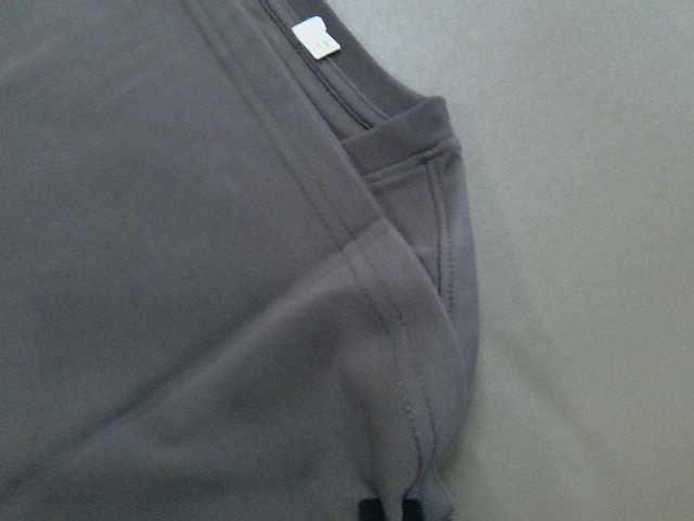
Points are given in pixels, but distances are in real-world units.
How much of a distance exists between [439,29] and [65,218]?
17.6cm

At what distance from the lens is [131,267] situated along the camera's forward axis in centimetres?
19.8

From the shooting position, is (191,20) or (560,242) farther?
(191,20)

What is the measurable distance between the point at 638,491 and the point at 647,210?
100mm

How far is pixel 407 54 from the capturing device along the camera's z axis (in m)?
0.214

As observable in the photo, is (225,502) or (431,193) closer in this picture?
(225,502)

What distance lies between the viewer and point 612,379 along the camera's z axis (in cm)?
17.6

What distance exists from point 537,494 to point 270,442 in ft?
0.303

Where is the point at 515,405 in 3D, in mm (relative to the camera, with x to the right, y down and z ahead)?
(59, 52, 177)

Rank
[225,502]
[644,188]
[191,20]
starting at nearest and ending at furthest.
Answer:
1. [225,502]
2. [644,188]
3. [191,20]

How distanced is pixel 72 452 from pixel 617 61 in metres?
0.257

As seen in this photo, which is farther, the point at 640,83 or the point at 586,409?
the point at 640,83

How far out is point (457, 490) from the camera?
17.1cm

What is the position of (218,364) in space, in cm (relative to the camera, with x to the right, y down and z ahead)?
(-4.7, 3.8, 18.2)

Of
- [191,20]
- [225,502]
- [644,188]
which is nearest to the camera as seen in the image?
[225,502]

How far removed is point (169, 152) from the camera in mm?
209

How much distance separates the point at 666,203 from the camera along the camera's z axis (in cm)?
19.0

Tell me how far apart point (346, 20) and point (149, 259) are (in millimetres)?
133

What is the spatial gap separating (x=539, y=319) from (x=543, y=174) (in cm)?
5.7

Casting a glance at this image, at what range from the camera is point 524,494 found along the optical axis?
169 mm

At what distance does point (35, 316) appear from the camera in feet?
0.644

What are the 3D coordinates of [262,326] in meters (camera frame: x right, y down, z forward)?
(-0.031, 0.025, 0.183)

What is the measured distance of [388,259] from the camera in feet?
0.612
